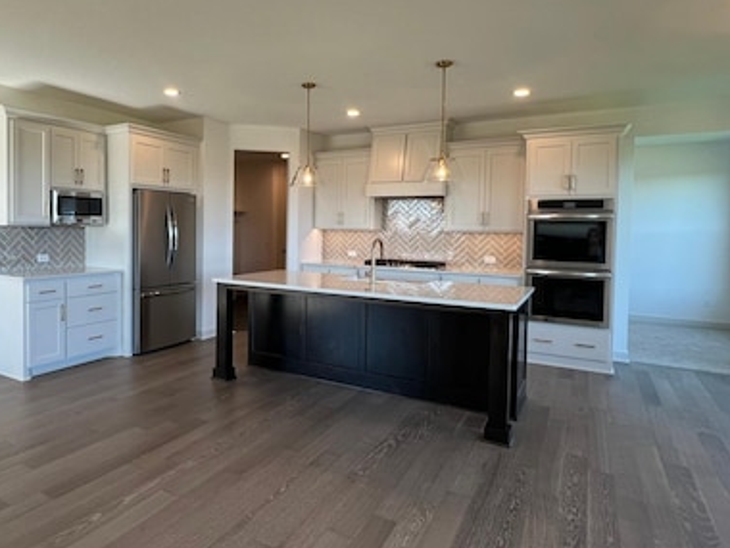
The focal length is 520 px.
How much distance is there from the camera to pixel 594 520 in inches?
109

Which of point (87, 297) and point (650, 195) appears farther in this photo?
point (650, 195)

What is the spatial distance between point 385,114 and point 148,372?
365 centimetres

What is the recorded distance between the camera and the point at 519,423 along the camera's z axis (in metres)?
3.96

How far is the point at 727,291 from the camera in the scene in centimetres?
784

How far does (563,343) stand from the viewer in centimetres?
558

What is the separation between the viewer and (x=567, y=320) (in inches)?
218

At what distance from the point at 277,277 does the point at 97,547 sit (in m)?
2.79

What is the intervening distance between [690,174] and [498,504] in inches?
262

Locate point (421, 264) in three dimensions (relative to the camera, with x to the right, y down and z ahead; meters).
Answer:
(0.59, -0.13, 6.33)

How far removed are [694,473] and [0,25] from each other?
490 cm

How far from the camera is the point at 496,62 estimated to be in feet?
13.4

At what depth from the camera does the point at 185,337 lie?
5.60 m

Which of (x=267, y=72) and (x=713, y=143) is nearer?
(x=267, y=72)

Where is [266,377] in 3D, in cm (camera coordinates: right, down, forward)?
(-91, 91, 453)

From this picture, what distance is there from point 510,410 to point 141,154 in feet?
13.2

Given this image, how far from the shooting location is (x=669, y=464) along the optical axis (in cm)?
347

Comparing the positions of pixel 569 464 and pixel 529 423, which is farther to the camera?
pixel 529 423

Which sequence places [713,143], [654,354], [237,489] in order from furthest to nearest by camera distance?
[713,143] > [654,354] > [237,489]

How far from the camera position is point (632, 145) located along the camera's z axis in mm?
5687

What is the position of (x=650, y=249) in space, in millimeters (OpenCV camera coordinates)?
(3817, -389, 8036)

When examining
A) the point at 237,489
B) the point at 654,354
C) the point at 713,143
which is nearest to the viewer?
the point at 237,489

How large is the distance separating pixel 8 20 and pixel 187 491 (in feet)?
9.68
